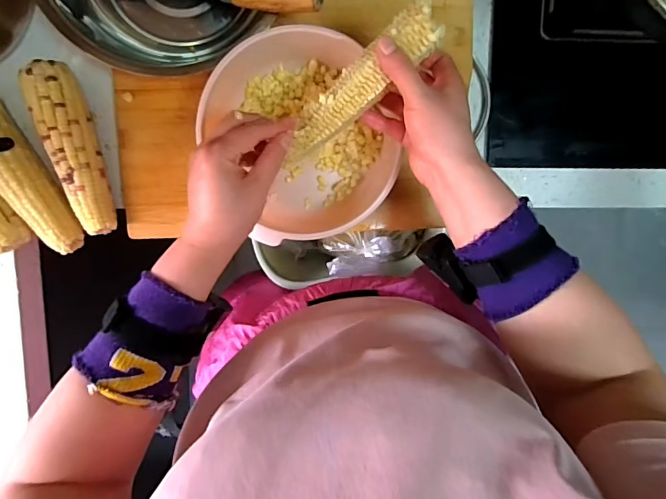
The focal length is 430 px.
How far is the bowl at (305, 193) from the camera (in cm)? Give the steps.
Endpoints: (258, 33), (334, 235)
Actual size ≈ 23.4 cm
Apparent size = √((334 − 258)² + (235 − 33)²) = 216 px
Distance from the camera = focal length × actual size / apparent size = 430 × 23.4 / 216 = 46.6 cm
